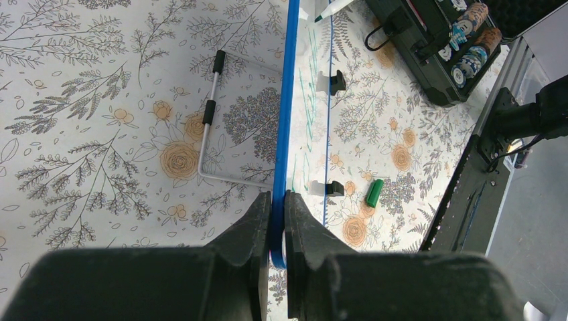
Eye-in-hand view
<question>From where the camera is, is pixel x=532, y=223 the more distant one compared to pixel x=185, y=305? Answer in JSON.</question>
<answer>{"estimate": true}</answer>
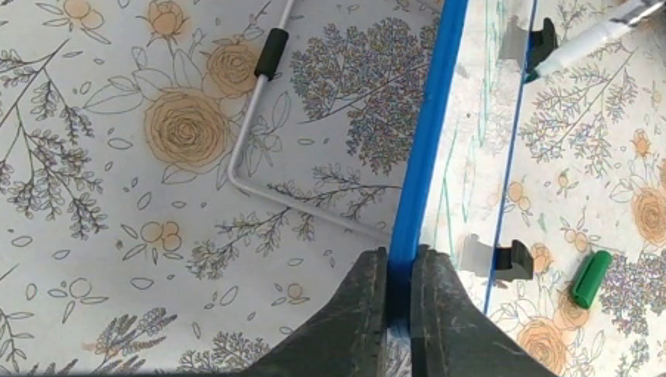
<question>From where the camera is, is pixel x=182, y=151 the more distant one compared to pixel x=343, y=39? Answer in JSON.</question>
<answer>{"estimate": false}</answer>
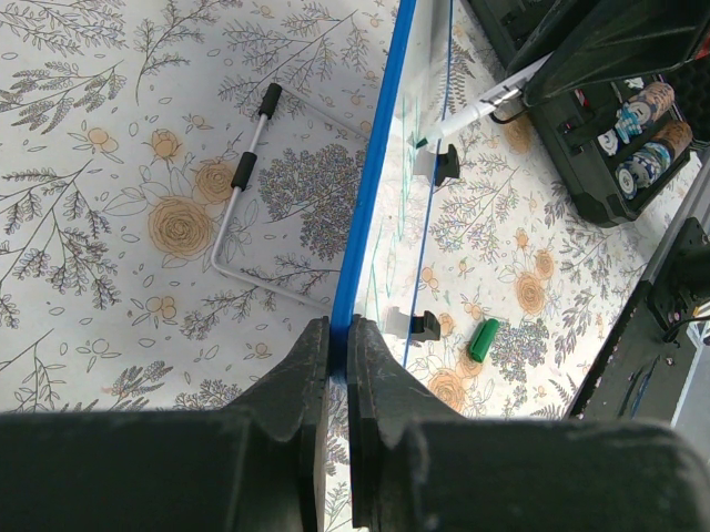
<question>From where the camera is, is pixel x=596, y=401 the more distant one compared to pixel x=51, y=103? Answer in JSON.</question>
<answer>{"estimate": true}</answer>
